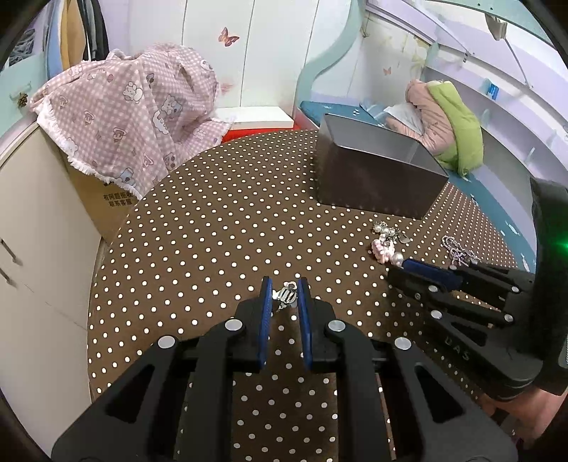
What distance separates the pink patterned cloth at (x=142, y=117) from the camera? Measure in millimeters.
491 mm or so.
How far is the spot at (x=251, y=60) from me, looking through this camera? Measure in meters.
That's 1.057 m.
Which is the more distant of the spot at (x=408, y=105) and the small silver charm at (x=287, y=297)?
The spot at (x=408, y=105) is farther.
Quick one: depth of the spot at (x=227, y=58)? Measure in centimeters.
The spot at (x=227, y=58) sits about 100.0 cm away.
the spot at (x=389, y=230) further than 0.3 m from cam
no
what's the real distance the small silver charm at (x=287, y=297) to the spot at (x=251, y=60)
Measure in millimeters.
Estimated: 1450 mm.
